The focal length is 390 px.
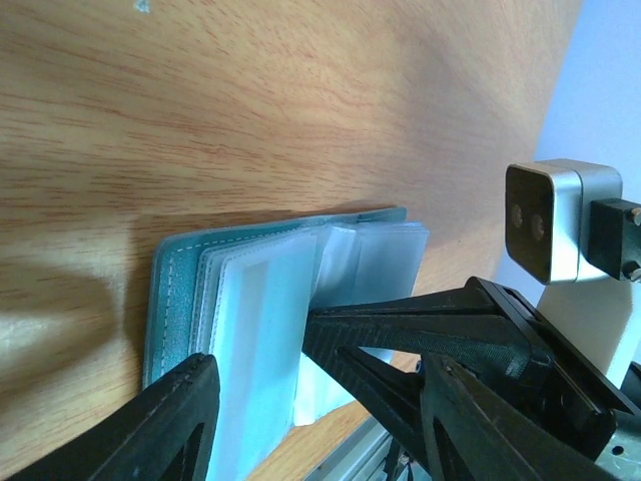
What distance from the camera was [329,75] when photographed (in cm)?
13.5

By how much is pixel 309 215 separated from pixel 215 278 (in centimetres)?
5.7

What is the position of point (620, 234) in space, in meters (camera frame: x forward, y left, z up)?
(0.120, -0.094, 0.001)

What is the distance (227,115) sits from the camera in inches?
4.13

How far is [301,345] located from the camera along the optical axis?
15.4cm

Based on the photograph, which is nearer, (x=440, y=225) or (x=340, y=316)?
(x=340, y=316)

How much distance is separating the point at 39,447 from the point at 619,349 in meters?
0.17

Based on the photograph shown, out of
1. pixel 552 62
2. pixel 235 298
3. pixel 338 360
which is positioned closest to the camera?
pixel 235 298

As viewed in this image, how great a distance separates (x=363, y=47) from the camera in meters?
0.15

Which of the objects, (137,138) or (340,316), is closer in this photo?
(137,138)

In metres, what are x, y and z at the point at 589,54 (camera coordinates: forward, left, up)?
(0.586, -0.411, 0.276)

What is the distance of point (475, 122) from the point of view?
0.972 feet

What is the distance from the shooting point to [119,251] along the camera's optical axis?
0.297 feet

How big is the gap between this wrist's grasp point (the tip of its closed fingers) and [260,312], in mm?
33

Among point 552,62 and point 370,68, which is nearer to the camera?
point 370,68

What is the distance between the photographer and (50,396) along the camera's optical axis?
8.7cm

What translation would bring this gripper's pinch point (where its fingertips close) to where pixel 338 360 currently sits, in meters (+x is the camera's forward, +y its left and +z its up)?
(0.058, -0.007, -0.014)

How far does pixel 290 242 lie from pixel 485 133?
26.4cm

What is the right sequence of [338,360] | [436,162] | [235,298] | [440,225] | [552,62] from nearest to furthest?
[235,298]
[338,360]
[436,162]
[440,225]
[552,62]

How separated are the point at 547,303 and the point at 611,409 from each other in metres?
0.06

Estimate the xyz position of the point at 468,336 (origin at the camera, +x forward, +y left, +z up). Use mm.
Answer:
(137, -53, -35)

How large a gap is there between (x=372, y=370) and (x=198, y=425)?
3.45 inches

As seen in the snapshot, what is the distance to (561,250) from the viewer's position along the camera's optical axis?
0.13m

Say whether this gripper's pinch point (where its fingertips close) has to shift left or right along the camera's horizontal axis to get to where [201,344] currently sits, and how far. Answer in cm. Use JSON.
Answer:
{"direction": "left", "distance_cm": 3.2}

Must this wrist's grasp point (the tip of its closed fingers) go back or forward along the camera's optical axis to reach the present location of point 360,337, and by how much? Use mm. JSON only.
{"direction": "forward", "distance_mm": 53}

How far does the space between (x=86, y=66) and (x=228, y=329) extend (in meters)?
0.07

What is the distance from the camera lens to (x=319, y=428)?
22.2 cm
